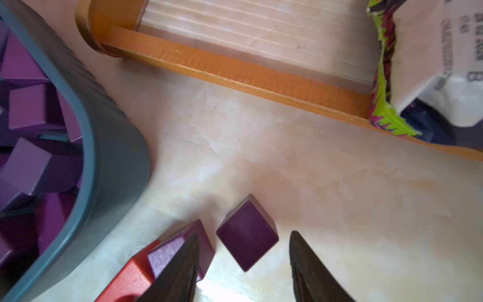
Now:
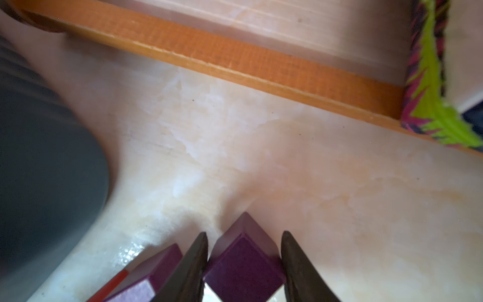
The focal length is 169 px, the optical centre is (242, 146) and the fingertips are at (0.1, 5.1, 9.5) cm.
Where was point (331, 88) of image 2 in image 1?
[320, 97]
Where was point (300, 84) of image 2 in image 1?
[297, 95]
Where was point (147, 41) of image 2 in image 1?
[187, 64]
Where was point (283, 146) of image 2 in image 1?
[285, 143]
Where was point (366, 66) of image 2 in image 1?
[351, 81]
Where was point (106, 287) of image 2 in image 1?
[142, 251]
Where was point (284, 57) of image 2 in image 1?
[285, 75]
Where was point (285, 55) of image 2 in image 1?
[286, 74]
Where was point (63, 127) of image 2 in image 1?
[125, 124]
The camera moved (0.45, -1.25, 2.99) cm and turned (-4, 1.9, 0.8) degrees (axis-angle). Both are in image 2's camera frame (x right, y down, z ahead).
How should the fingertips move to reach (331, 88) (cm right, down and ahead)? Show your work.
Same point in image 1: (320, 97)
Lens distortion: small
With the camera's turn undone = (320, 97) rotated by (4, -1.9, -0.8) degrees = (314, 84)
Disparity in x = 314 - 331 = -17 px
Pixels from centre = 314 - 242 = 72 px
Depth = (focal length * move right - pixels from centre * move ahead) / disparity = (169 * 0.45 - 72 * 2.99) / (-17) = (76.05 - 215.28) / (-17) = -139.23 / (-17) = 8.2 cm
Right of the camera ≈ 4.3 cm
Down from the camera ≈ -2.6 cm
From the fingertips = (right, down, depth) - fingertips = (4.3, -2.6, 8.2) - (0.1, 5.1, 9.5) = (4.2, -7.7, -1.3) cm
Between the fingers? no
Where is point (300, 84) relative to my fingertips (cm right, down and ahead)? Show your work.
Same point in image 1: (297, 95)
Lens distortion: small
With the camera's turn undone = (297, 95) rotated by (4, -1.9, -0.8) degrees = (291, 82)
Disparity in x = 291 - 300 = -9 px, too small to triangulate
Depth by eye ≈ 8.5 cm
Right of the camera ≈ 2.9 cm
Down from the camera ≈ -2.9 cm
From the fingertips = (right, down, depth) - fingertips = (2.9, -2.9, 8.5) - (0.1, 5.1, 9.5) = (2.8, -8.0, -1.0) cm
Between the fingers? no
